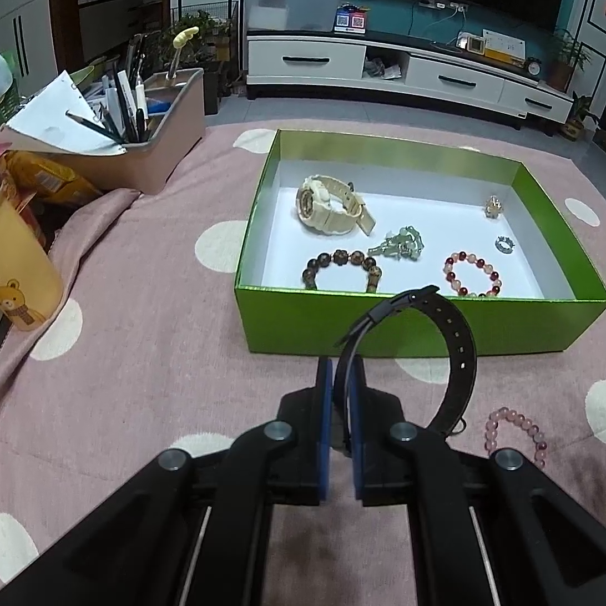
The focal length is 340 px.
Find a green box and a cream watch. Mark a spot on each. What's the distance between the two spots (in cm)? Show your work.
Green box: at (416, 180), depth ≈ 35.9 cm
Cream watch: at (314, 207), depth ≈ 29.9 cm
Gap in the image plane ≈ 11.6 cm
Depth gap = 35.9 − 29.9 = 6.0 cm
Total distance = √(gap in the image plane² + depth gap²) = √(11.6² + 6.0²) = 13.1 cm
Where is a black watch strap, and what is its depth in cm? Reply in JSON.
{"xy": [425, 299], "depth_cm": 13.4}
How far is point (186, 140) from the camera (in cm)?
39.0
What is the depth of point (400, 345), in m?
0.23
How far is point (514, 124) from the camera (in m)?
1.82
